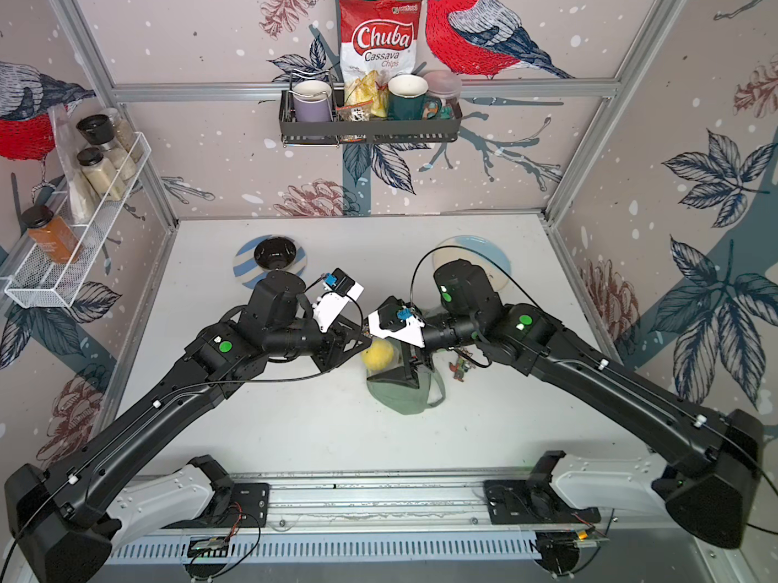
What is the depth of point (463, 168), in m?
1.191
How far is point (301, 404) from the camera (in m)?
0.871
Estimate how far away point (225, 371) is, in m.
0.477
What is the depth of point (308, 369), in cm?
92.0
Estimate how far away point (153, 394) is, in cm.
45.5
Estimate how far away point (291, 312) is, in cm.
54.8
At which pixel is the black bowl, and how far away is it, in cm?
(270, 249), 107.6 cm
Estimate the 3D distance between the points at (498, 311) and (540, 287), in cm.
58.7
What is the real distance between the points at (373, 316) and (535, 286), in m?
0.685
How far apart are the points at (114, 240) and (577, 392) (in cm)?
101.0
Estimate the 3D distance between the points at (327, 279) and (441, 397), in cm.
44.4
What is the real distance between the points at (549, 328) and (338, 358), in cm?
29.8
